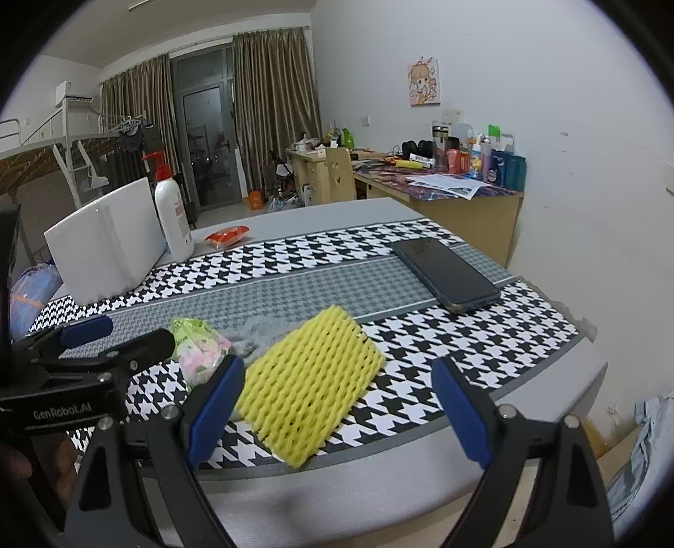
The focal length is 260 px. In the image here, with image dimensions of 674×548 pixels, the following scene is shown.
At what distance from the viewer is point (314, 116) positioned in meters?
3.108

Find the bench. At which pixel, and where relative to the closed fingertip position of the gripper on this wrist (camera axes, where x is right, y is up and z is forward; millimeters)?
(526, 371), offset (165, -37, 44)

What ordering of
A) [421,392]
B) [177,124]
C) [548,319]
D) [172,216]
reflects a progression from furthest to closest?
[177,124] > [172,216] > [548,319] > [421,392]

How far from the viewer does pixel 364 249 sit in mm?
377

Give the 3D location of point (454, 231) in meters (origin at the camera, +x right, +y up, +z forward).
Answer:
(0.372, 0.178, 0.750)

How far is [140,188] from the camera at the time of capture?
0.340 m

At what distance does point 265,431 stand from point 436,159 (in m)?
1.221

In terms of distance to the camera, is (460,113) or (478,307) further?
(460,113)

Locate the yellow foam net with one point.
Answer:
[311, 379]

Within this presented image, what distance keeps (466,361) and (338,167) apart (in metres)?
1.099

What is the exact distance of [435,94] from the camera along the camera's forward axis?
3.416 feet

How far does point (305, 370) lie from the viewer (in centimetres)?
16.4

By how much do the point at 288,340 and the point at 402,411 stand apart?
9.5 centimetres

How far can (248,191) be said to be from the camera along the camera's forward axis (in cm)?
344.0

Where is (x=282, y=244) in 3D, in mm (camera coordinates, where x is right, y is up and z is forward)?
(-90, 70, 413)

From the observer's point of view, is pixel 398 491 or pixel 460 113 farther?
pixel 460 113

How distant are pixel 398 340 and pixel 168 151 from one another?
400.4 centimetres

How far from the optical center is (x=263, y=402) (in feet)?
0.469

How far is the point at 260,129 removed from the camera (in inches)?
118.70
